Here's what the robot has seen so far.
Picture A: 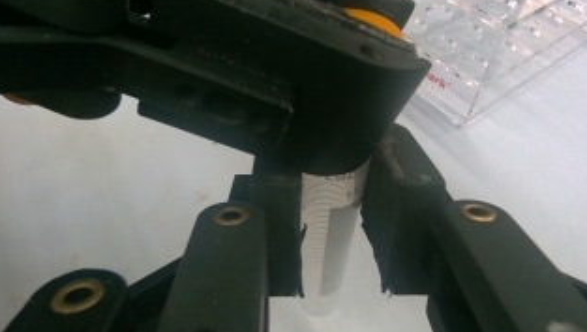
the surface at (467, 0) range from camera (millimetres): 200
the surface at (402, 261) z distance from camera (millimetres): 81
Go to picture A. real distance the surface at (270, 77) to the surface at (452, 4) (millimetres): 188
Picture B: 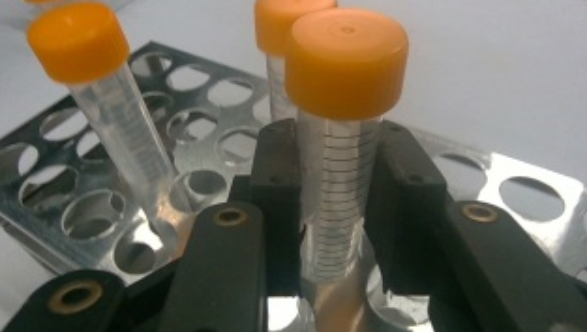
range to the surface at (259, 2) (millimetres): 99
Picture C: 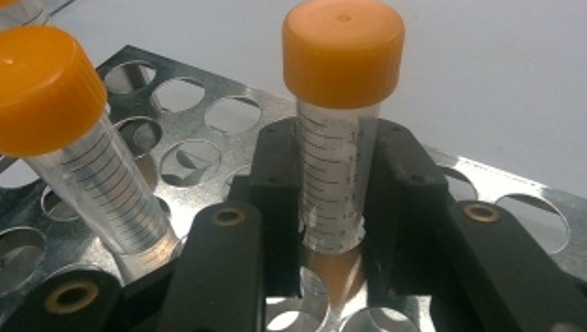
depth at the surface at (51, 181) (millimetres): 78
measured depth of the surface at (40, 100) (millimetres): 62
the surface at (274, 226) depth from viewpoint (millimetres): 78
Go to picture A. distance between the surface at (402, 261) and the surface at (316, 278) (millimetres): 43
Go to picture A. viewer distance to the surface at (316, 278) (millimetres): 119
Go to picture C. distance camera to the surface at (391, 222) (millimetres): 80
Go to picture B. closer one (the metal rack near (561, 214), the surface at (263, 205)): surface at (263, 205)
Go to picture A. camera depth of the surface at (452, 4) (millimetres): 207
